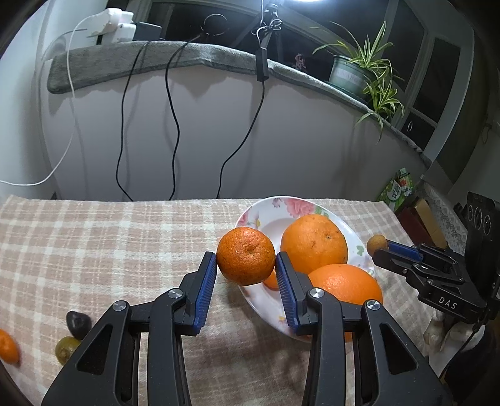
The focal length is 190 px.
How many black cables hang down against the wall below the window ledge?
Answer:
Three black cables hang down against the wall.
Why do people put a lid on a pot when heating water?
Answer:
A lid keeps heat and steam in, so the water boils faster.
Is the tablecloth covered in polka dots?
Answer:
No, the tablecloth has a checked pattern rather than polka dots.
In this image, is the mandarin at pixel (245, 256) narrower than 3 inches? Answer yes or no.
Answer:
yes
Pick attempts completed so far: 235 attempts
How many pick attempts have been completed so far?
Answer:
235 attempts
How much distance separates the camera from the checked cloth at pixel (94, 250)?
Answer:
The camera is 5.8 inches from the checked cloth at pixel (94, 250).
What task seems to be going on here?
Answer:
Moving fruit onto or off a plate
